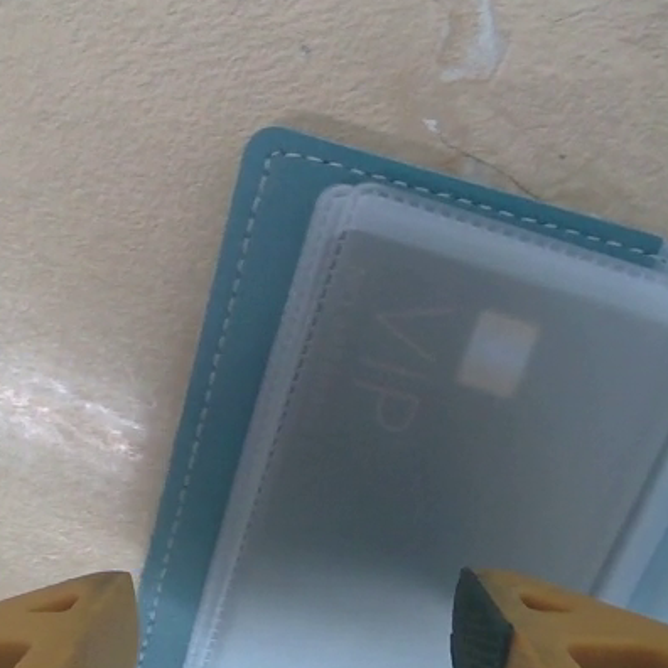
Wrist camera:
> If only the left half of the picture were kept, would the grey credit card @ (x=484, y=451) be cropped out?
Yes.
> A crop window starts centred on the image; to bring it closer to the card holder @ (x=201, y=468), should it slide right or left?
Left.
